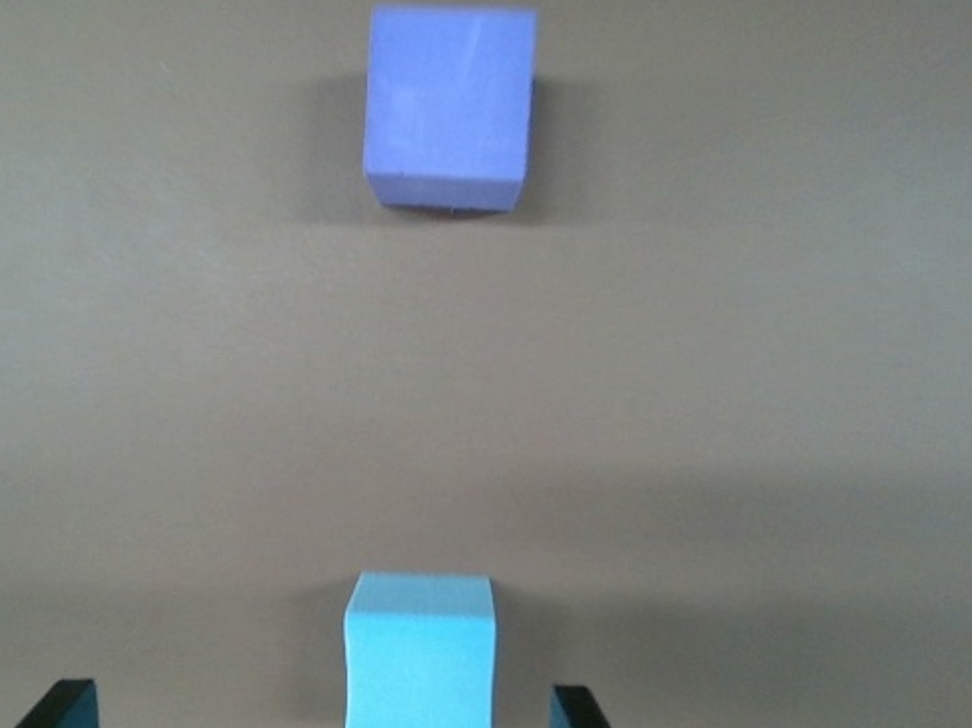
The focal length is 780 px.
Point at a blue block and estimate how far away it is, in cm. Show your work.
Pixel: (420, 629)
Endpoints: (348, 670), (492, 674)
Size in the image = sqrt((492 - 348)^2 + (674 - 670)^2) = 144 px
Real size ≈ 5.6 cm
Depth = focal length * real size / size in the image = 780 * 5.6 / 144 = 30.3 cm
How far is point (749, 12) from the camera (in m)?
0.326
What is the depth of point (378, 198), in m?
0.330
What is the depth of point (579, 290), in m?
0.342
